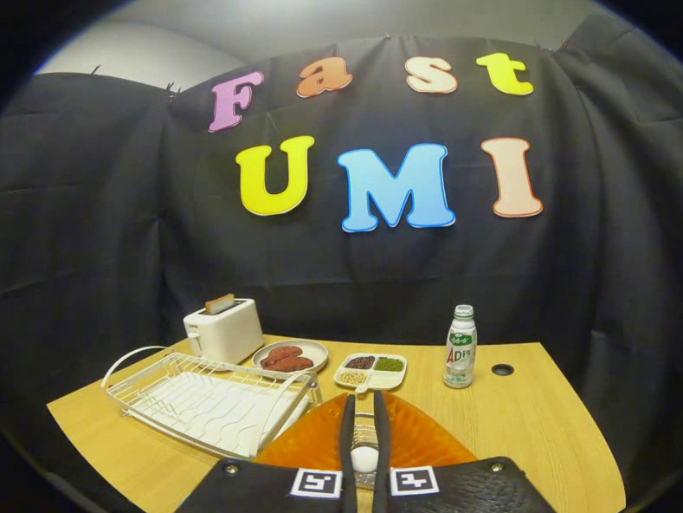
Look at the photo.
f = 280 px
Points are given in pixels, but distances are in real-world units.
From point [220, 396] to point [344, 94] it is 1.03 meters.
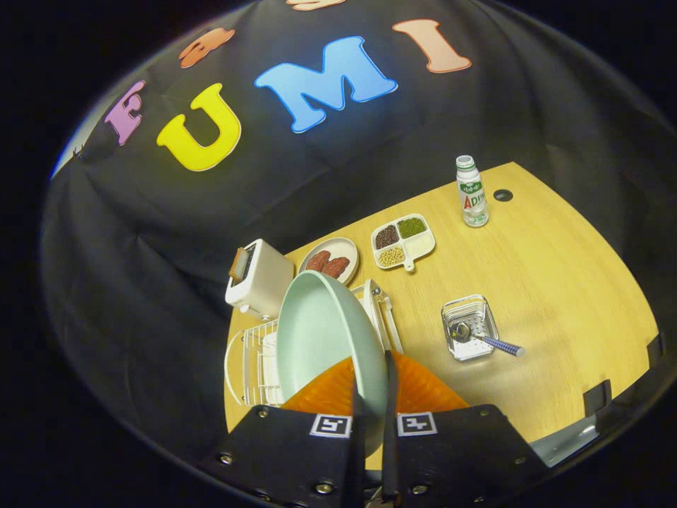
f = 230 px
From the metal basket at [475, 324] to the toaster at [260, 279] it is 0.50 meters.
